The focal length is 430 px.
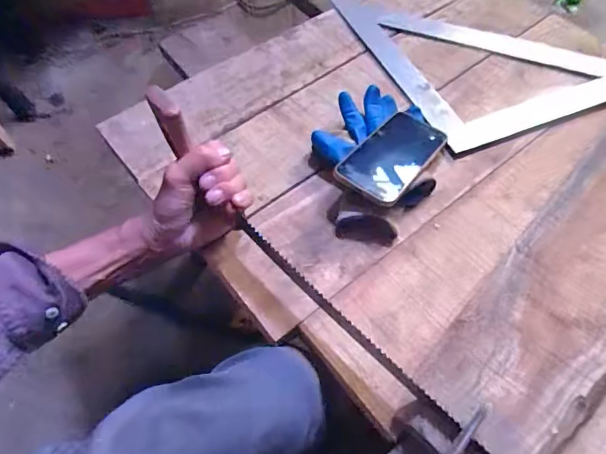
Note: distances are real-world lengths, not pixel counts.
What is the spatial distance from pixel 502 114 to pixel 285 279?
372 mm

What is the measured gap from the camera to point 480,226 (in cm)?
49.1

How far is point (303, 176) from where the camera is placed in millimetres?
526

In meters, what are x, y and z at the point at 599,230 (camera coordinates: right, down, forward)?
(0.311, 0.003, 0.453)

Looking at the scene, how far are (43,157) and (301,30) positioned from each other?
92.6 cm

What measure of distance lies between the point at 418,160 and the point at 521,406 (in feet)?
0.885

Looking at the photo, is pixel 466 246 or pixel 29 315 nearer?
pixel 29 315

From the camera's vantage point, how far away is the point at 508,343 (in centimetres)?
38.9

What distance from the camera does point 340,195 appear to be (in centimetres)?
51.6

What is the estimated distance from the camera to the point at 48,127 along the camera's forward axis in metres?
1.257

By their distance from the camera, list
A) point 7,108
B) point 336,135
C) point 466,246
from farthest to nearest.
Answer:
point 7,108
point 336,135
point 466,246

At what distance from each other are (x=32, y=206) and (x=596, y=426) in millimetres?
1398

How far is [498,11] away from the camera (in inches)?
27.68

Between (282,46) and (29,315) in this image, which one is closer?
(29,315)

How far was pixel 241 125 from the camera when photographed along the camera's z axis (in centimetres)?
57.2

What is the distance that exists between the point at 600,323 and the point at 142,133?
0.553 meters

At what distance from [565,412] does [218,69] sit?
1.912 ft

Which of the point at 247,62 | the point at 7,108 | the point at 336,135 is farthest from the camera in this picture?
the point at 7,108

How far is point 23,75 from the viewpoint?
120.6 centimetres

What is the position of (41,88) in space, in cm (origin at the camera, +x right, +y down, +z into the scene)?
(-75.4, -40.1, 124.9)

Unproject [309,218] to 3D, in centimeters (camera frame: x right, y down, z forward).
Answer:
(0.7, -1.0, 49.7)

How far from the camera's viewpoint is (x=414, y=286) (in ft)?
1.486

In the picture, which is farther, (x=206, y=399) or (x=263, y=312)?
(x=263, y=312)
